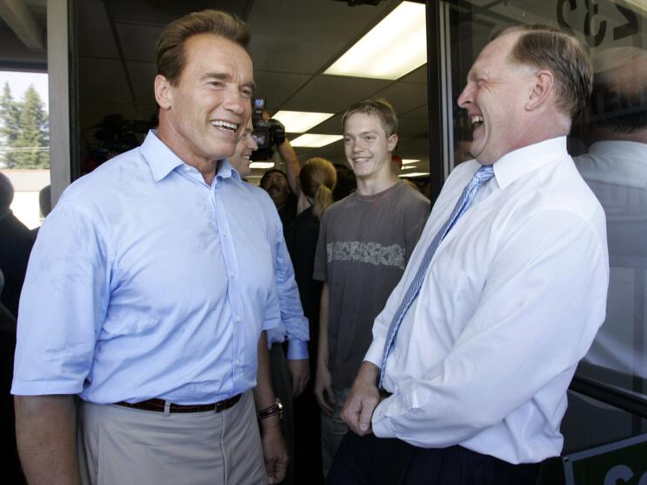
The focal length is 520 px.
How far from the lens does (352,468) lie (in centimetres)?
119

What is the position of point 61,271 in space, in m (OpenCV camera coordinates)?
(-0.48, 0.05, 0.98)

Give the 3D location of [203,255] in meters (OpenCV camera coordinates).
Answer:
(-0.26, 0.03, 1.14)

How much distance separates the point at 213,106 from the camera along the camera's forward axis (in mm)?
1200

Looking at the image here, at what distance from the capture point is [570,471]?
1.43 metres

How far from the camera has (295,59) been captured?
425 cm

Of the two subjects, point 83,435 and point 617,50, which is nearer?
point 83,435

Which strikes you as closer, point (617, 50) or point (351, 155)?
point (617, 50)

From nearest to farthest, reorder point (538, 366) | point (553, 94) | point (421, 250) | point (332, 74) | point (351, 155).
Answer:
point (538, 366)
point (553, 94)
point (421, 250)
point (351, 155)
point (332, 74)

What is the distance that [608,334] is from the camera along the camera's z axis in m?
1.40

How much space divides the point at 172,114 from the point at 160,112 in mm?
46

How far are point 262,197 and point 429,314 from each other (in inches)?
26.3

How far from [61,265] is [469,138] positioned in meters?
1.51

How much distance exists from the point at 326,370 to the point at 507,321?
4.22ft

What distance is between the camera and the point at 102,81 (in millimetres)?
4930

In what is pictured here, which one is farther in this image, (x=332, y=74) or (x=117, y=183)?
(x=332, y=74)

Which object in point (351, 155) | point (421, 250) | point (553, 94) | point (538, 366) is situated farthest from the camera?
point (351, 155)

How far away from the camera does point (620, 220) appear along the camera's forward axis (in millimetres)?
1361

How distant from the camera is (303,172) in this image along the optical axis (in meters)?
2.74

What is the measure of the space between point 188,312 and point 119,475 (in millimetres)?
347

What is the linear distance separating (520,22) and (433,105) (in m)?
0.40

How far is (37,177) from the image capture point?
1.73 m

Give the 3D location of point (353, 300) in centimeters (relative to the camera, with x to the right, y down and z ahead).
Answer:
(11, 22, 192)
